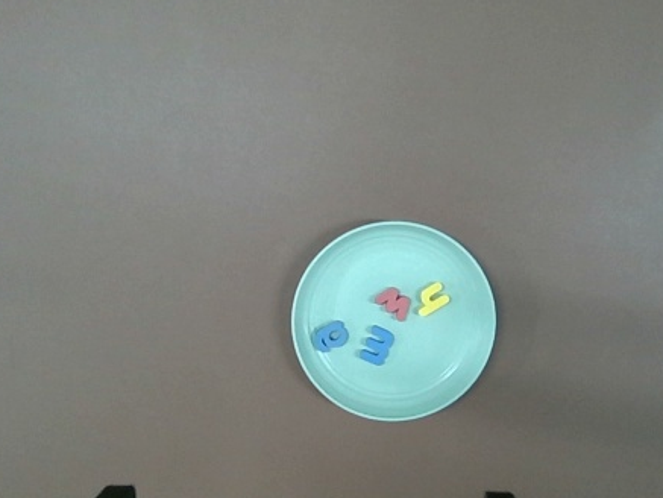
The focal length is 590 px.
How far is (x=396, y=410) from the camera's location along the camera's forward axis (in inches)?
22.93

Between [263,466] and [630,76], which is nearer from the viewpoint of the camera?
[630,76]

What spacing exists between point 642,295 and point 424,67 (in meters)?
0.31

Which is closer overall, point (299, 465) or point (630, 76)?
point (630, 76)

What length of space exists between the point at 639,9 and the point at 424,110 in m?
0.22

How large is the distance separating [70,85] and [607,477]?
68.0 cm

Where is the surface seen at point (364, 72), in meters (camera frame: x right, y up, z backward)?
(0.032, 0.168, -0.577)

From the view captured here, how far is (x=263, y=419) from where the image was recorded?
2.006ft

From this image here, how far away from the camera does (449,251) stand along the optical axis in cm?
57.0

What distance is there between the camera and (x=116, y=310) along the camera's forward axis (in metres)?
0.61

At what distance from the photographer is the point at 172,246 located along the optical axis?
60.0cm

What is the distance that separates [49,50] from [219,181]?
20.4 cm

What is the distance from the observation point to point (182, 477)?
0.62 m

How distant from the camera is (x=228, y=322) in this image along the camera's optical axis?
604mm

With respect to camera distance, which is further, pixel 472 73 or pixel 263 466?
pixel 263 466

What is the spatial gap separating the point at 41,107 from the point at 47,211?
0.334 ft

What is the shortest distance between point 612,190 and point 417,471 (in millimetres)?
349

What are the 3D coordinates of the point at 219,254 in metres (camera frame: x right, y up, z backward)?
(-0.113, -0.006, -0.599)

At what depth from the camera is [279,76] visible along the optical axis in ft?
1.91

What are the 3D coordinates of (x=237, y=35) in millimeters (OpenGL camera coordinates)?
(-89, 202, -580)

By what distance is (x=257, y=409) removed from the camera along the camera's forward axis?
0.61 metres
